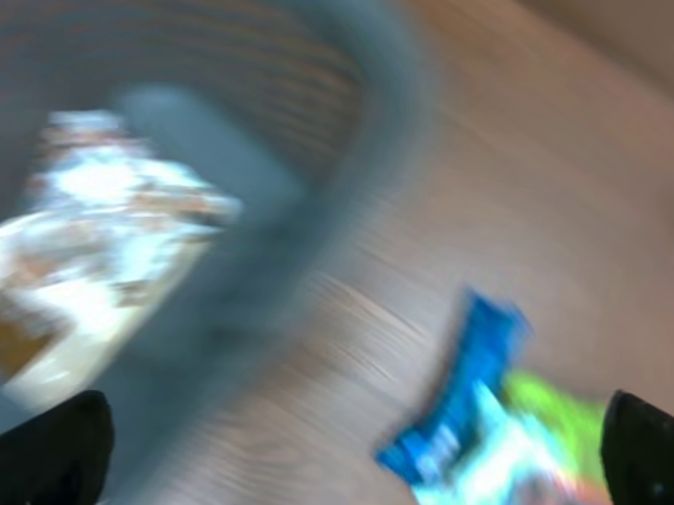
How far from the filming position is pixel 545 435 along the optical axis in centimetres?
42.2

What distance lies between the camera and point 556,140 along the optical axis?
484 millimetres

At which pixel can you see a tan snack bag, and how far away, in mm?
(89, 265), 457 mm

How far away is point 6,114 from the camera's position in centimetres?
47.4

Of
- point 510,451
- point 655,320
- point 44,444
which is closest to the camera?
point 44,444

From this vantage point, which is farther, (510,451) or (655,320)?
(655,320)

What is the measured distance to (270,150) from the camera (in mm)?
479

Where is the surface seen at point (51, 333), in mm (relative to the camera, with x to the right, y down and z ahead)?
(-266, 76, 447)

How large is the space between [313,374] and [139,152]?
0.278 m

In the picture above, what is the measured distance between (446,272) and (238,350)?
0.217 metres

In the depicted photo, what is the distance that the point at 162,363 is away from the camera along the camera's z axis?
45.2cm

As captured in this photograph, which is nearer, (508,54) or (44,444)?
(44,444)

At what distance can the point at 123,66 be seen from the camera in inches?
19.12

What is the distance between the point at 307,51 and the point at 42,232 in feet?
1.039

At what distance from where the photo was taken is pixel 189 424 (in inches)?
17.70

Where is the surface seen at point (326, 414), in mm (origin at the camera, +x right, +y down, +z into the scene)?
(-9, 155, 453)

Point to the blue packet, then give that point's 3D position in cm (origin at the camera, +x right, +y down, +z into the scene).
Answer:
(466, 396), at (12.2, 13.5, 43.9)

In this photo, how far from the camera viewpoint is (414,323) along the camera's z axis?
0.463m

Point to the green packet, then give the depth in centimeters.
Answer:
(561, 412), 43.0 centimeters

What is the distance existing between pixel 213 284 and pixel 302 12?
0.297 m
